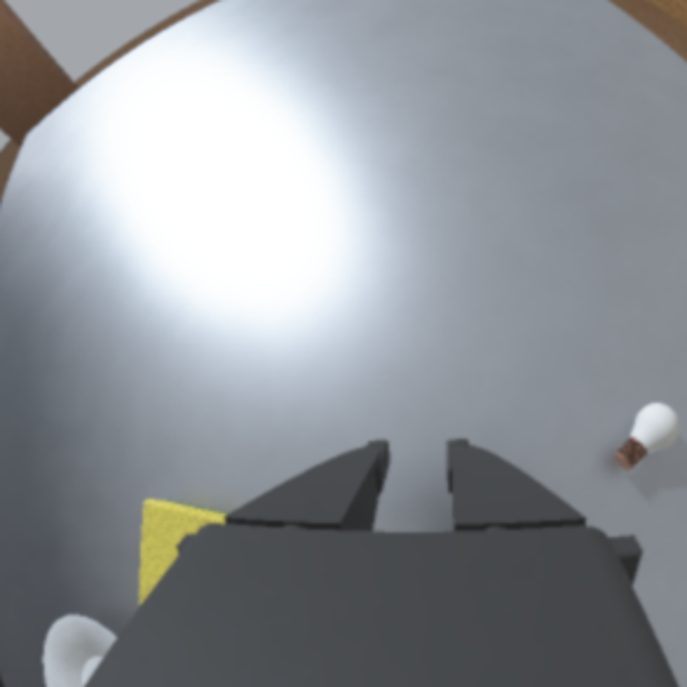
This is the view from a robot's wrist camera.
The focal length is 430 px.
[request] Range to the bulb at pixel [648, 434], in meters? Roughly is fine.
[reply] 0.15 m.
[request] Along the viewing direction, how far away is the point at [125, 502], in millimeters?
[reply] 249 mm.
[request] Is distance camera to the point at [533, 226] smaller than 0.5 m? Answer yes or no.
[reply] Yes.
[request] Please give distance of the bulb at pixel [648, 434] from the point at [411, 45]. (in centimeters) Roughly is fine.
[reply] 37 cm.
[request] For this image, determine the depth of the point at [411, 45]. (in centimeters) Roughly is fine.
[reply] 33 cm.
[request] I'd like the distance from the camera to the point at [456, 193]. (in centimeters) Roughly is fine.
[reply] 25 cm.
